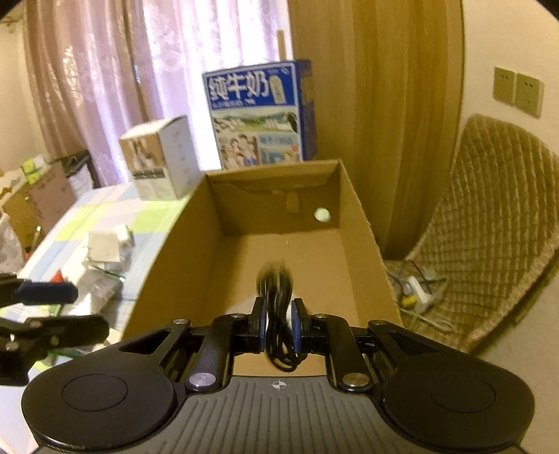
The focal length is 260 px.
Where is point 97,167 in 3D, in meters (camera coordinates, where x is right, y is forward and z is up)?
(-1.157, 1.343, 0.480)

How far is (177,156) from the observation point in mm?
534

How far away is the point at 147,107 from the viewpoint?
1.159 metres

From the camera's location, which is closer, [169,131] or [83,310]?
[83,310]

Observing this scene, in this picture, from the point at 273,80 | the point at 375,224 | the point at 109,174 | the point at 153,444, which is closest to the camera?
the point at 153,444

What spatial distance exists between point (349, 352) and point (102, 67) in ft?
5.433

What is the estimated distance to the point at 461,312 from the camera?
0.527 metres

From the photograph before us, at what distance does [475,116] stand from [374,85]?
0.263 metres

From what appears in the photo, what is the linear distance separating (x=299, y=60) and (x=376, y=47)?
238 mm

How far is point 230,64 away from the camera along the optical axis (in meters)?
1.077

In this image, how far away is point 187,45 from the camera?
99.1 cm

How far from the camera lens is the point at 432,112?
0.545 meters

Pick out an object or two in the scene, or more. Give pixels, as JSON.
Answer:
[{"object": "black cable", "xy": [278, 297]}]

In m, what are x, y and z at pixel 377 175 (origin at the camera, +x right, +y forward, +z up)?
(0.271, 0.674, 0.185)

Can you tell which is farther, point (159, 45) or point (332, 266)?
point (159, 45)

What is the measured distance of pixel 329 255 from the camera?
0.378 metres

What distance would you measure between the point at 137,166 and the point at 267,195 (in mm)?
352

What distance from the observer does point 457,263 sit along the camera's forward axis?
562mm
